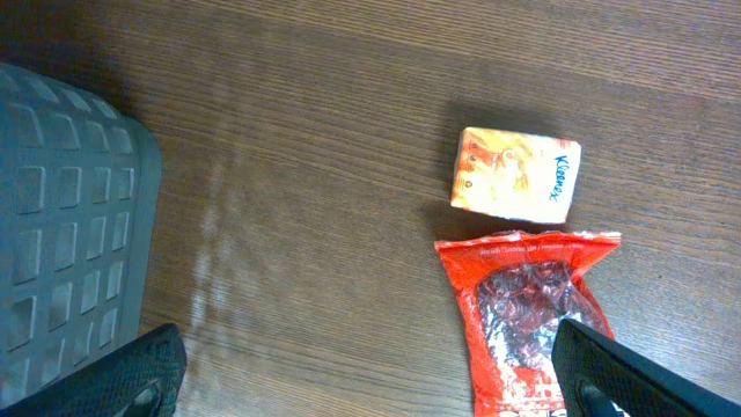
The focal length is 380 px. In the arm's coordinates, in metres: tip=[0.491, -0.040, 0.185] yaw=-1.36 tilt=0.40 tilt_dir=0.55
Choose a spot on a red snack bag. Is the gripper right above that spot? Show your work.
Red snack bag: pixel (515, 271)
Spot straight below the gripper: (404, 235)
Offset right in the picture ~ 0.074 m
Offset up in the picture ~ -0.017 m
Picture right, in the arm's axes = (cos(yaw), sin(yaw)) = (cos(-1.36), sin(-1.36)) = (0.209, -0.978)
Picture up, in the arm's axes = (-sin(yaw), cos(yaw)) = (0.978, 0.209)
Move = offset right * picture right + offset up * picture up = 0.074 * (0.209, -0.978) + (-0.017) * (0.978, 0.209) = (-0.001, -0.076) m
Target = tip + move = (0.491, -0.040) + (-0.001, -0.076) = (0.490, -0.116) m
Distance to move = sqrt((-0.001)**2 + (-0.076)**2) = 0.076 m
Lined up (within 0.02 m)? 0.076 >= 0.02, so no
